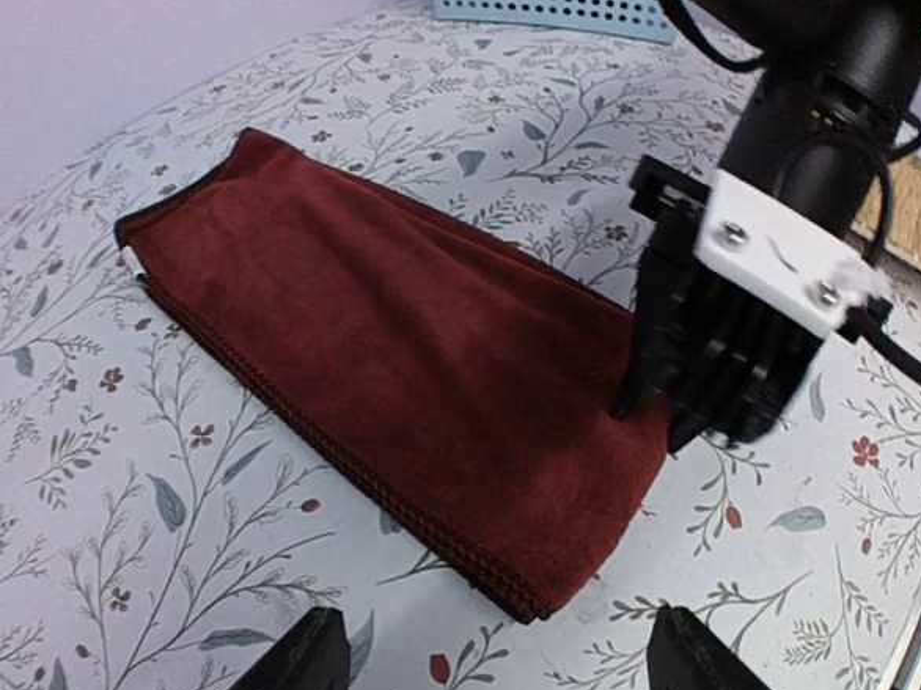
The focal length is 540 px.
Q: Left or right: where is the reddish-brown towel near (442, 363) relative to the jaws?
1) left
2) right
A: 1) left
Q: How much more must the gripper move forward for its fingers to be level with the reddish-brown towel near (442, 363)?
1) 8.2 cm
2) 26.7 cm
3) 14.8 cm
4) 4.5 cm
A: 3) 14.8 cm
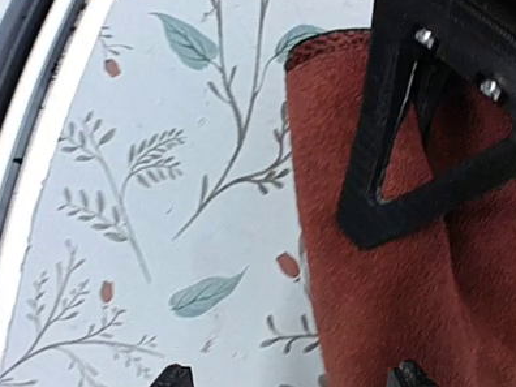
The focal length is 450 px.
Q: Left or right: where is the dark red terry towel near (493, 296) relative to the jaws?
1) left
2) right
A: 2) right
Q: How much more must the gripper move forward for its fingers to be level with the dark red terry towel near (493, 296)?
1) 5.3 cm
2) 2.9 cm
3) 1.6 cm
A: 1) 5.3 cm
